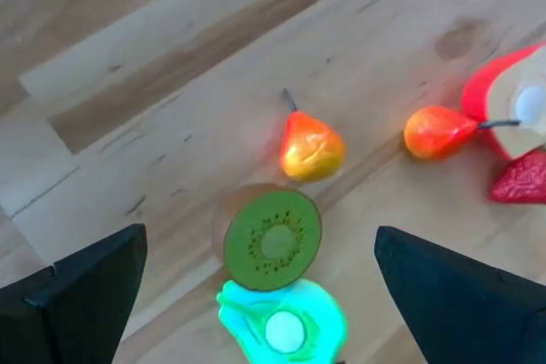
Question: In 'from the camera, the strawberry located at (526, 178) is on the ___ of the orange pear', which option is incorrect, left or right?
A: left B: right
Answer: A: left

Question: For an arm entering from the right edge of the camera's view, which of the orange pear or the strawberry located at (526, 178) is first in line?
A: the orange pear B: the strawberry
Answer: B: the strawberry

